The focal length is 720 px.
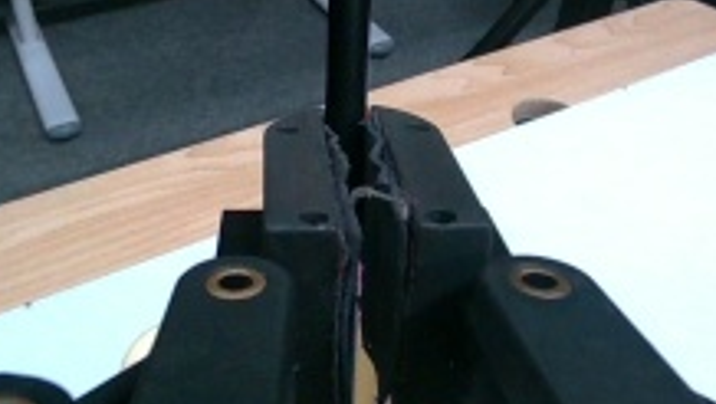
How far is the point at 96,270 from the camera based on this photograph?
1.216 feet

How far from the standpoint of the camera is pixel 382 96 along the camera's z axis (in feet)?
1.659

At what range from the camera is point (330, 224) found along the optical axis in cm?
8.0

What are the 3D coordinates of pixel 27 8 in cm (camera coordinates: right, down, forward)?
(-73.6, -43.1, 149.5)

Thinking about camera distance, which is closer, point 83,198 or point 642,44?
point 83,198

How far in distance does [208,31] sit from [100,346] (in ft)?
4.997

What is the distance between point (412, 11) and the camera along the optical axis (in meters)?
1.854

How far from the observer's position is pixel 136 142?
4.601 ft

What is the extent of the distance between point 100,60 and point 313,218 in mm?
1673

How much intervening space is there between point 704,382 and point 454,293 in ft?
0.963

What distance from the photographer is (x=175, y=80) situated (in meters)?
1.572

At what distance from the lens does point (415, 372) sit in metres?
0.087

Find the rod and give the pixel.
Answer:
[343, 1]

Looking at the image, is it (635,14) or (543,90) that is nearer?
(543,90)

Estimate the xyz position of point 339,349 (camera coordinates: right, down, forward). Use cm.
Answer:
(-0.2, 1.7, 8.5)

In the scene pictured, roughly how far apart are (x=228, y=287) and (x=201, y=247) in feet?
0.973

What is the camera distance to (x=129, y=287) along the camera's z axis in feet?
1.109

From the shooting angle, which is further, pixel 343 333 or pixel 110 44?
pixel 110 44
